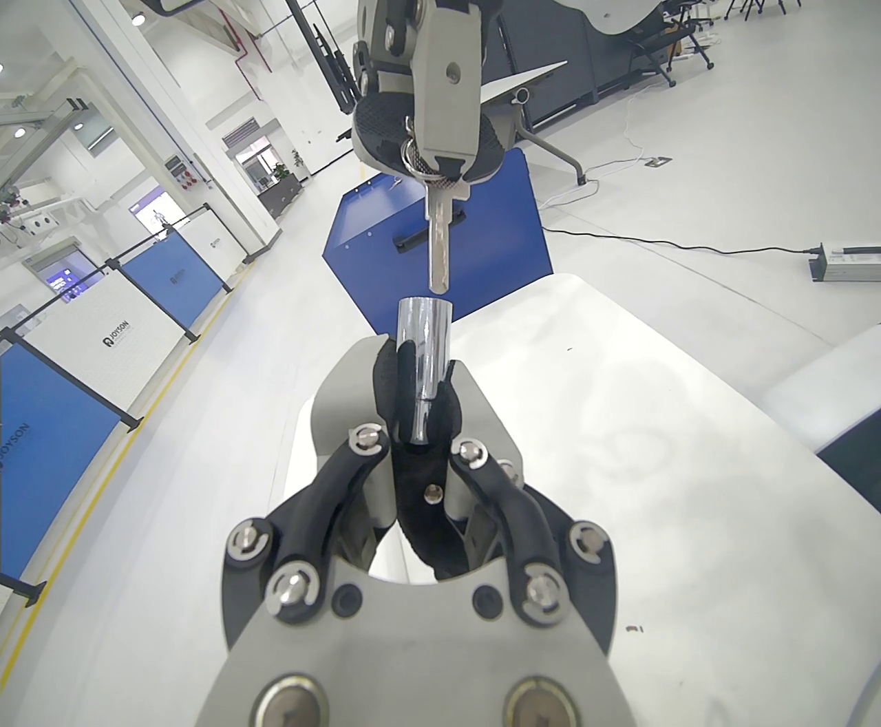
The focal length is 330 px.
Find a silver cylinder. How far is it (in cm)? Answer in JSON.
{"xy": [423, 319], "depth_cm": 11.4}
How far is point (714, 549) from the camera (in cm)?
24.7
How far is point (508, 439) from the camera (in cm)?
9.4
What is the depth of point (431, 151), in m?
0.111
